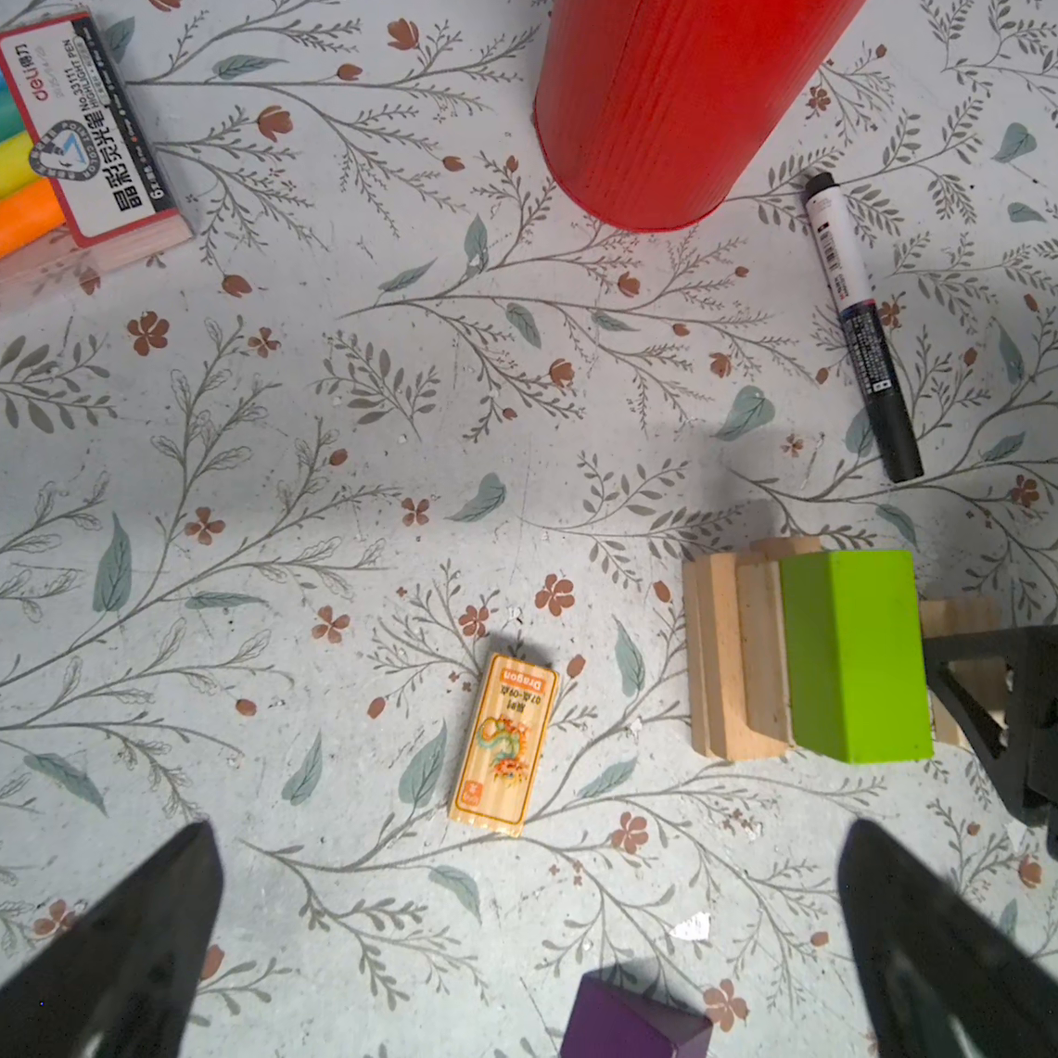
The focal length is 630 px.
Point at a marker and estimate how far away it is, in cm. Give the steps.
Location: (827, 210)
Endpoints: (816, 175), (907, 479)
Size in pixels = sqrt((907 - 816)^2 + (479 - 175)^2) = 317 px
Physical size: about 14.5 cm
Distance from the camera = focal length * physical size / size in pixels = 630 * 14.5 / 317 = 28.8 cm
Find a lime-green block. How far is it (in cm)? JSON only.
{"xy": [858, 693], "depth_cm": 19.0}
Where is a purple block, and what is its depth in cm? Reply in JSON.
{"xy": [617, 1021], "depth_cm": 23.5}
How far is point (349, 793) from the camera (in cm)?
24.5
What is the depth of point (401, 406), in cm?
27.1
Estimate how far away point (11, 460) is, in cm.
24.4
